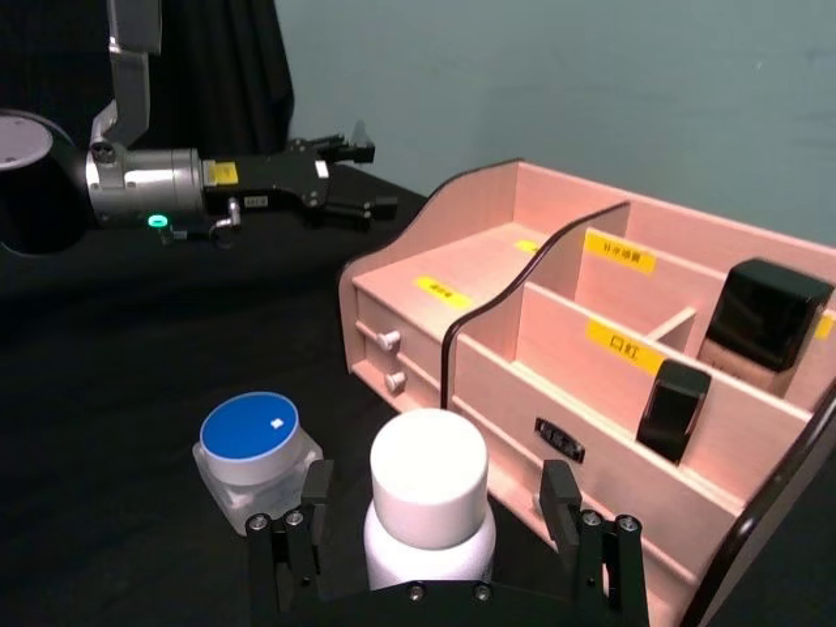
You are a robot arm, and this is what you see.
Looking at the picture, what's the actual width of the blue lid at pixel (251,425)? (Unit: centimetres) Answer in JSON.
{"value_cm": 5.3}
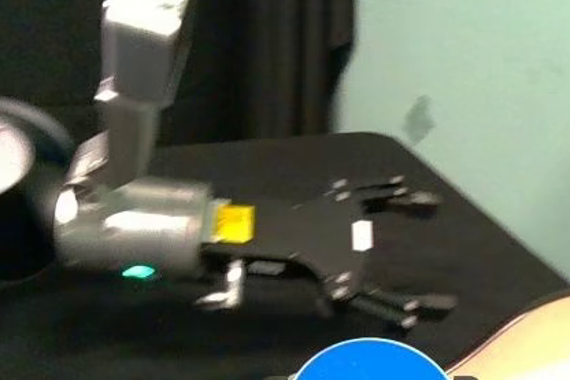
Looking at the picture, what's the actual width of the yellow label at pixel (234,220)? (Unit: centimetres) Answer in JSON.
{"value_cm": 2.1}
